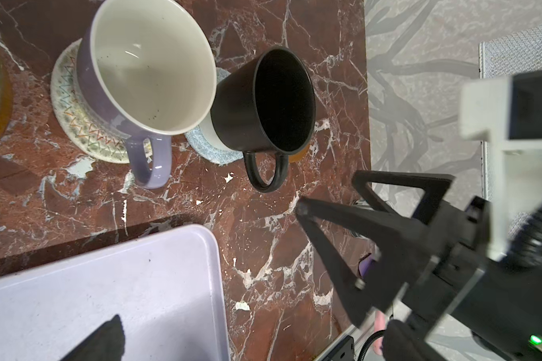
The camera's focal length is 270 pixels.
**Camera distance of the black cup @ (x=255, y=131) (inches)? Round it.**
9

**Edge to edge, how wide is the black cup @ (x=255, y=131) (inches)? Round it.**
4

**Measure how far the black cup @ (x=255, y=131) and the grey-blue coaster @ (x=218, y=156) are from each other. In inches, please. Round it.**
4

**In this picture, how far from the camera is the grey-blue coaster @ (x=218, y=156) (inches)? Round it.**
12

